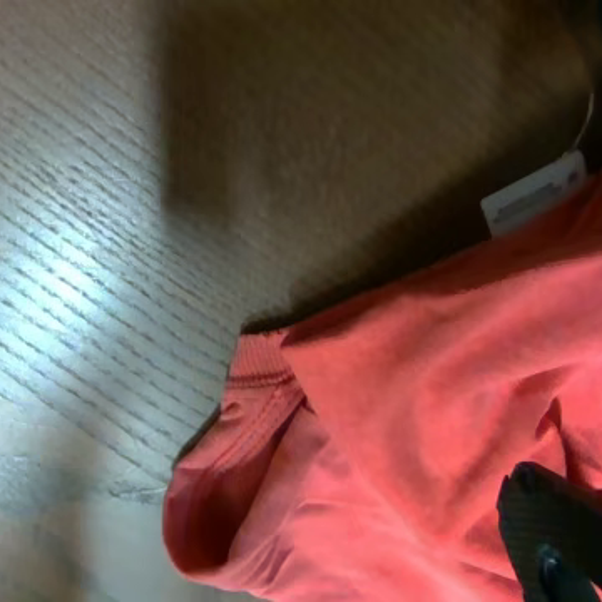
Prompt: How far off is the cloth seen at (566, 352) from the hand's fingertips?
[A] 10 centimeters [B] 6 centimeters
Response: [A]

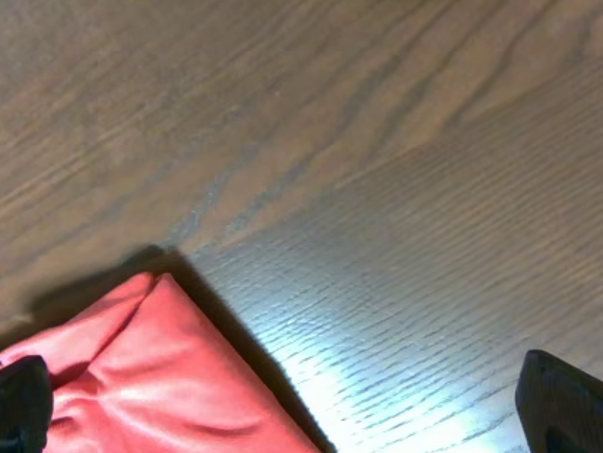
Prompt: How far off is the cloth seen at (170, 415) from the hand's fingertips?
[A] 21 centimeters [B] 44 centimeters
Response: [A]

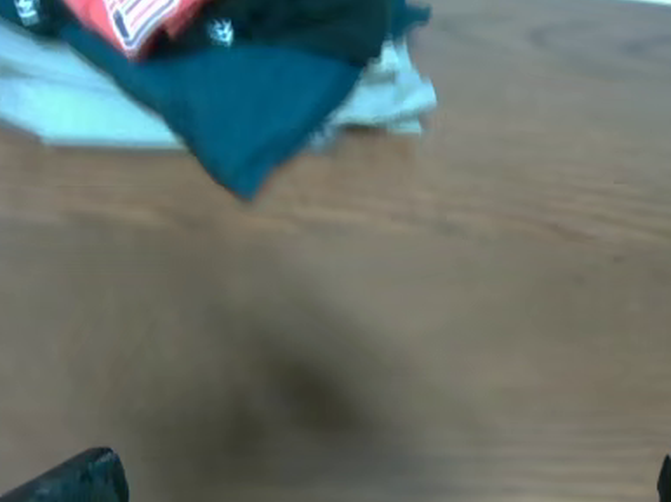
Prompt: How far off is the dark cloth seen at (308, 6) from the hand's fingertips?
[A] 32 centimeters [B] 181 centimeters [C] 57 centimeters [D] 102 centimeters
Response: [A]

